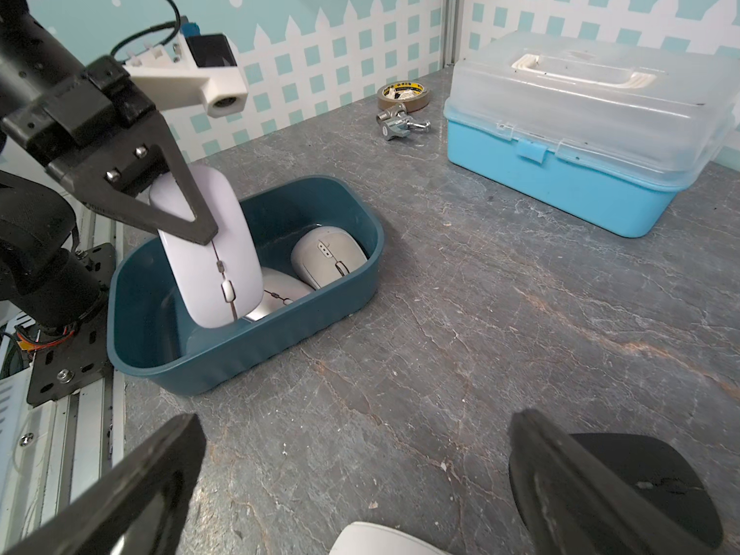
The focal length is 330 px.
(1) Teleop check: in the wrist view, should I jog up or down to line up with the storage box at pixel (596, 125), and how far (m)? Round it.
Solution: Estimate: 0.05 metres up.
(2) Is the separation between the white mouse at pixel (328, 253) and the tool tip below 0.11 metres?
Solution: nope
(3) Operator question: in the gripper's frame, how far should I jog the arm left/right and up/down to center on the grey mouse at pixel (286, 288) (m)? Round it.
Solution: Move the gripper 0.07 metres left and 0.09 metres down.
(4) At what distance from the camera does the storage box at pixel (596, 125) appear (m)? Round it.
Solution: Its depth is about 0.32 metres.
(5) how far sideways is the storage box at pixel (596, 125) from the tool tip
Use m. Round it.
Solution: It's 0.23 metres right.
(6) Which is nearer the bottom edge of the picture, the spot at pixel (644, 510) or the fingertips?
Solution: The spot at pixel (644, 510) is closer to the bottom edge than the fingertips.
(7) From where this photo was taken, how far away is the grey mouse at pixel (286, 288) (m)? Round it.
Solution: The depth is 0.32 metres.
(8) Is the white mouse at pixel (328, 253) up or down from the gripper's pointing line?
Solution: Go down.
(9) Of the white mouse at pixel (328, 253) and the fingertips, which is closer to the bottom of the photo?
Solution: The fingertips are nearer the bottom of the photo than the white mouse at pixel (328, 253).
